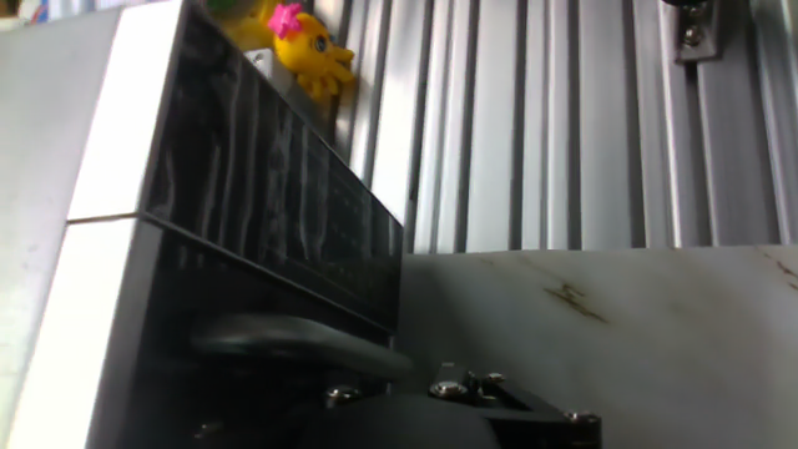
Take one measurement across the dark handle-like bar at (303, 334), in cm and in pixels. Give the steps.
True span ≈ 1.4 cm
Opposite edges: (300, 359), (306, 320)
Apparent span = √((306 - 300)² + (359 - 320)²) = 39 px
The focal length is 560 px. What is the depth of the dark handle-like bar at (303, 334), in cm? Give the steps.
Depth = focal length · true span / apparent span = 560 · 1.4 / 39 = 20.1 cm
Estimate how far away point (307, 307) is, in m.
0.257
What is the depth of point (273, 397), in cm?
22.8
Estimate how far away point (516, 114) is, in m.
0.434
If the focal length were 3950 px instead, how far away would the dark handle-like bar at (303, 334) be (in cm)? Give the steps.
Depth = focal length · true span / apparent span = 3950 · 1.4 / 39 = 141.8 cm
